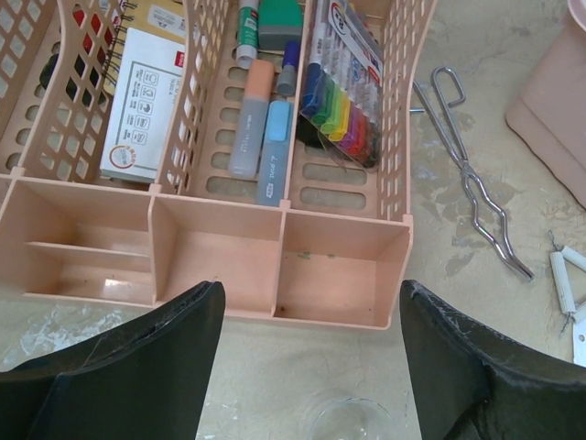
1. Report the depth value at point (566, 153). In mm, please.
approx. 334 mm
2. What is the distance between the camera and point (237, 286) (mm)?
approx. 291 mm
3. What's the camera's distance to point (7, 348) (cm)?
approx. 29.6 cm
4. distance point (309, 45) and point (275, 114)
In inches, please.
approx. 2.9 in
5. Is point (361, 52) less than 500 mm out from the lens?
yes
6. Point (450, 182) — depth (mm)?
approx. 359 mm
